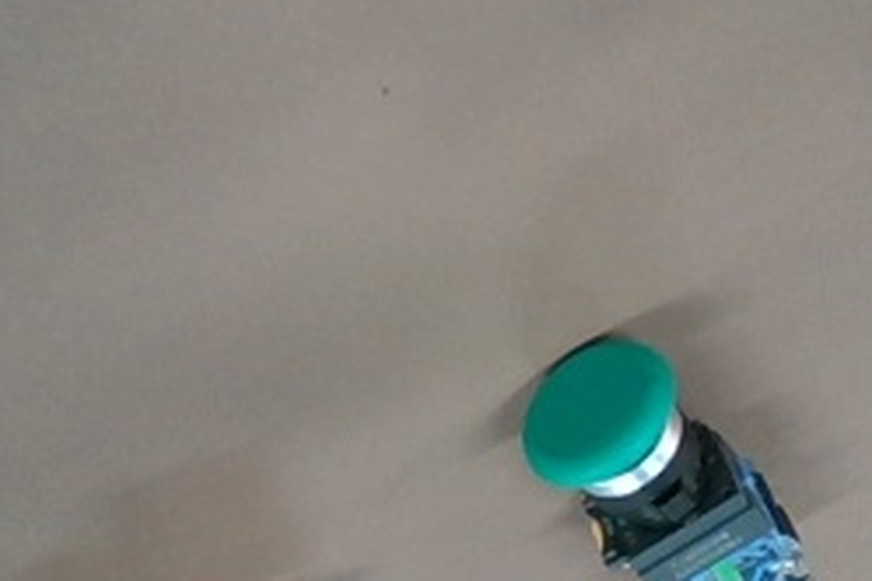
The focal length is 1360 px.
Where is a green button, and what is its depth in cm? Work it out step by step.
Location: (600, 411)
Edge pixels: (564, 485), (634, 344)
Size in pixels = sqrt((634 - 564)**2 + (485 - 344)**2) = 157 px
Actual size ~ 3.6 cm
Depth = focal length * actual size / size in pixels = 1360 * 3.6 / 157 = 31.2 cm
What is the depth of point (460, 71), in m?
0.28
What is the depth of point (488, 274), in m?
0.30
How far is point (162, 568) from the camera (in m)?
0.34
